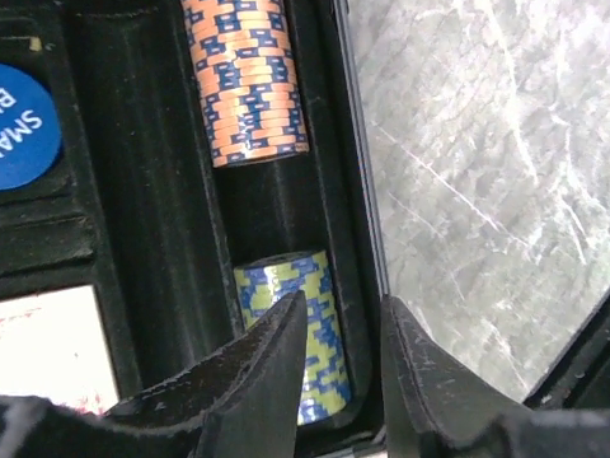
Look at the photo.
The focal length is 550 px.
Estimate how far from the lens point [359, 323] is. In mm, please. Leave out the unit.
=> 235
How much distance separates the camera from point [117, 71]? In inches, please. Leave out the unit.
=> 9.4
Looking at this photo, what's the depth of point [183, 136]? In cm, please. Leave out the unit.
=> 23.8
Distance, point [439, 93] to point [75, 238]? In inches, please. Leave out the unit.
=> 7.1
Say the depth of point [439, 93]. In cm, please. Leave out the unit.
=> 27.3
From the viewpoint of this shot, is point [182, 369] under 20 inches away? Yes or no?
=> yes
